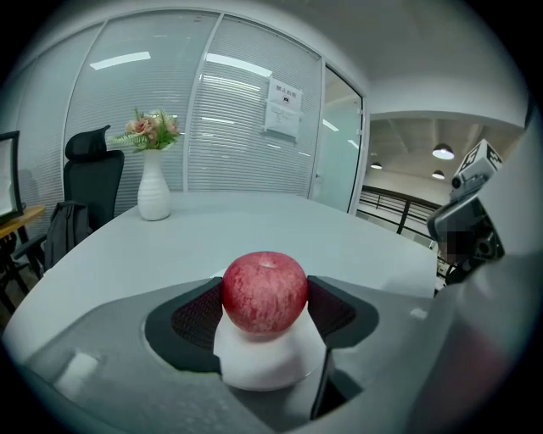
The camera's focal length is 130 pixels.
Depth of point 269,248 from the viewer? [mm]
252
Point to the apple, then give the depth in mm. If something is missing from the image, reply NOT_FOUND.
265,292, 70 mm
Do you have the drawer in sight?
No
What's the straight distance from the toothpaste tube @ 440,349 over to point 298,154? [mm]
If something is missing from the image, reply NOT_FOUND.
NOT_FOUND
